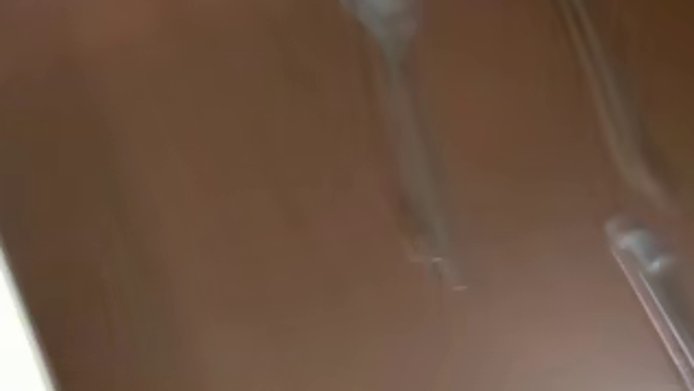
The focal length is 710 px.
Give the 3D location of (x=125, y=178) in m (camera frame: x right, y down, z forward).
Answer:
(-0.113, -0.009, 0.367)

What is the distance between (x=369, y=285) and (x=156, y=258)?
11.0 centimetres

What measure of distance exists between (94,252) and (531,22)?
255 mm

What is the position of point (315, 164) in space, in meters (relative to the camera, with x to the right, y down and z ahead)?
(-0.016, -0.016, 0.367)

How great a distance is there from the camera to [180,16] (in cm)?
36.7

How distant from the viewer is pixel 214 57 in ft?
1.20

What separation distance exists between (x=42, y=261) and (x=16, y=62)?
0.337 feet

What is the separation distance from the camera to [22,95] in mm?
367

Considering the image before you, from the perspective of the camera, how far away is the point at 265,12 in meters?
0.37

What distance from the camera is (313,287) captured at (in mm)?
367

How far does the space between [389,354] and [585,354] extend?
10.3 cm

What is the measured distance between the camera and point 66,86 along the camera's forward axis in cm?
36.7

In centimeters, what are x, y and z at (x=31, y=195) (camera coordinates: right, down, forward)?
(-16.1, 0.0, 36.7)

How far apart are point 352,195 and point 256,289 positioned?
0.226 feet

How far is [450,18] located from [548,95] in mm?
65

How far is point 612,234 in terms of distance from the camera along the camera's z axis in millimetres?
367

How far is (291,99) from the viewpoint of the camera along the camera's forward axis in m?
0.37

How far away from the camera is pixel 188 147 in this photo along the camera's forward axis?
14.46 inches
